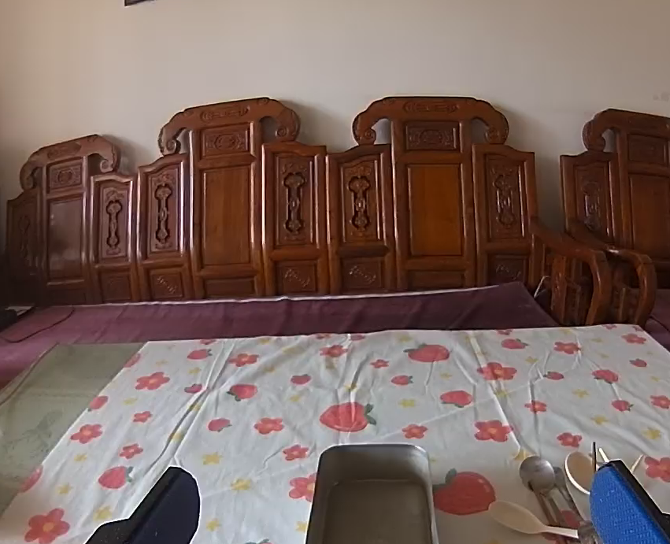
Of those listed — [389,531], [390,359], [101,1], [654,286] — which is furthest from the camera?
[101,1]

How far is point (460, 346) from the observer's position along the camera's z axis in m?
0.889

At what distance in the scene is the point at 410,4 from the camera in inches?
58.98

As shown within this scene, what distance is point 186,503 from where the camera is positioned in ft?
0.337

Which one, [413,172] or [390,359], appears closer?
[390,359]

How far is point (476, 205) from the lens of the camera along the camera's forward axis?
1.546m

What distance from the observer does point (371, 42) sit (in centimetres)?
154.6

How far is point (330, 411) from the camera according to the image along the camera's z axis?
0.703m

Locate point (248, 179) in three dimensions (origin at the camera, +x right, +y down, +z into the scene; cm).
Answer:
(-30.0, -32.1, 163.3)

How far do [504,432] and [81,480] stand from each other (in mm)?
595

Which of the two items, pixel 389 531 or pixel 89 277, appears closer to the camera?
pixel 389 531

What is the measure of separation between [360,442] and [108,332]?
3.519 feet

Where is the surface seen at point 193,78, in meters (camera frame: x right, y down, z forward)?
(-0.528, -0.714, 1.628)

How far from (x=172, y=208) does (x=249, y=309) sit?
503mm

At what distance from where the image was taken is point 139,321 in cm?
145.2

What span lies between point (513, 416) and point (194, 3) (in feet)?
5.632

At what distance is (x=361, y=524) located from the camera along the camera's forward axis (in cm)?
46.8
